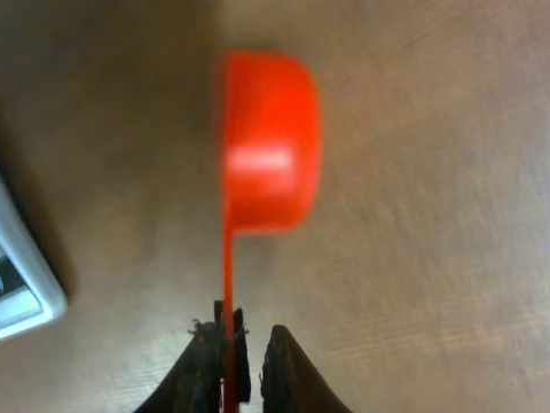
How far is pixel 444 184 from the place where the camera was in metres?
0.14

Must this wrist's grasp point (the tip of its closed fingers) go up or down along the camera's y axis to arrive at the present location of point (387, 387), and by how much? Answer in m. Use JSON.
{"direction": "down", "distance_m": 0.043}

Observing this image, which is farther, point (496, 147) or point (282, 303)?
point (282, 303)

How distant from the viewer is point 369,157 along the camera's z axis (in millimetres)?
142

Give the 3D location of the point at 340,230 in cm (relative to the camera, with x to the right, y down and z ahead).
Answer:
(2.6, 0.9, 15.3)

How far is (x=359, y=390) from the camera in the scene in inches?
6.60

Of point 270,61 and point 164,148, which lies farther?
point 164,148

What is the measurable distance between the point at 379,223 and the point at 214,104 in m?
0.08

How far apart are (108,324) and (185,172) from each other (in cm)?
11.4

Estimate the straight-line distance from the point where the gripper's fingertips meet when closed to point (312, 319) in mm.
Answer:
78

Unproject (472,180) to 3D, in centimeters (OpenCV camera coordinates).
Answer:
(6.7, -0.9, 13.2)

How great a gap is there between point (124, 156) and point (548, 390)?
20.1 centimetres

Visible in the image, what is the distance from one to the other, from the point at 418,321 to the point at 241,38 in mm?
132

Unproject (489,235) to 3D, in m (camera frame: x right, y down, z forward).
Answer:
(0.074, 0.010, 0.135)

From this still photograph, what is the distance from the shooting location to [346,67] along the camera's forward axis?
0.14 m

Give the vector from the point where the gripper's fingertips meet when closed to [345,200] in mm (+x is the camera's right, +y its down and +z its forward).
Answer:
(35, -37, 54)

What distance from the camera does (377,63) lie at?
0.437 feet

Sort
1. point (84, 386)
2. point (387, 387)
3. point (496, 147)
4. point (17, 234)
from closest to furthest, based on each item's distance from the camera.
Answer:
point (496, 147)
point (387, 387)
point (17, 234)
point (84, 386)

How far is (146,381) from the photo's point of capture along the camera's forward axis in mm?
217

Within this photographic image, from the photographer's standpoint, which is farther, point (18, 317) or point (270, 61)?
point (18, 317)

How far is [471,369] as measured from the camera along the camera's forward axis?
148mm

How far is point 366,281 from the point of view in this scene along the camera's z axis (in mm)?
154

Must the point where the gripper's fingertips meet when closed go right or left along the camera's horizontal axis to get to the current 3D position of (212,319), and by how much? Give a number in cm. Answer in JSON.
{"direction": "left", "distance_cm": 2.5}

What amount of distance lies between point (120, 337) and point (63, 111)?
13.3cm

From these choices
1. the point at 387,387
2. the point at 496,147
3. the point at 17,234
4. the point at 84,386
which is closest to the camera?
the point at 496,147

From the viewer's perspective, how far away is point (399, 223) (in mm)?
144

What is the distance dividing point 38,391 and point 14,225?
142mm
